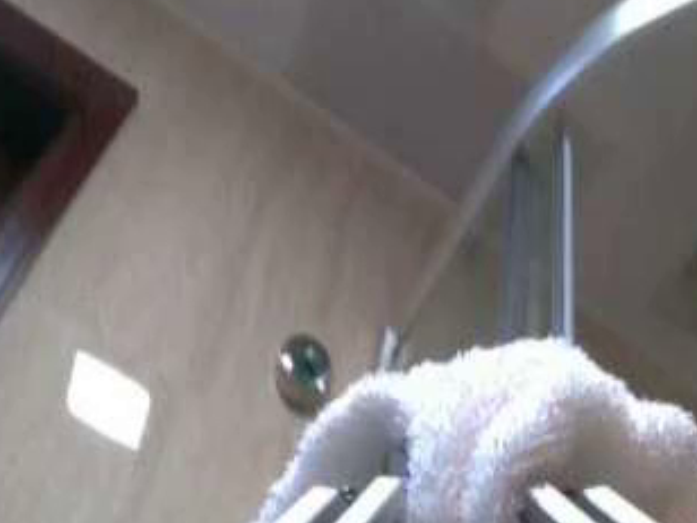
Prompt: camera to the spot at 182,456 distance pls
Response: Depth: 98.8 centimetres.

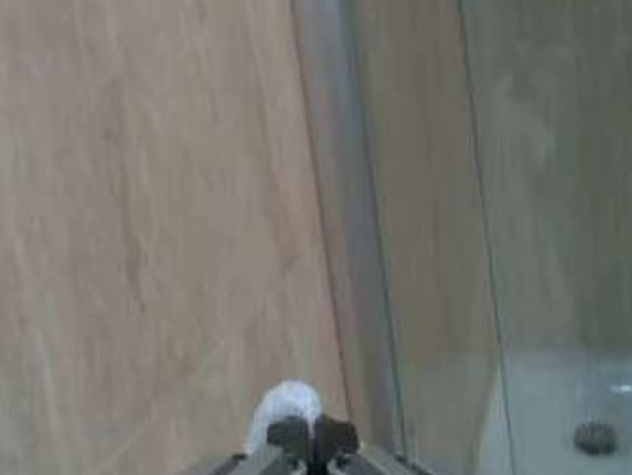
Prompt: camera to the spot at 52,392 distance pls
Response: Depth: 23.7 centimetres.

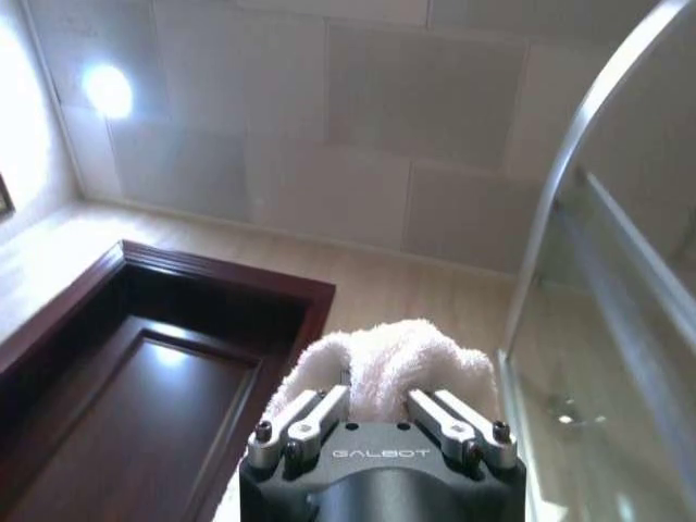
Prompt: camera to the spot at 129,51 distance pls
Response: Depth: 78.2 centimetres.

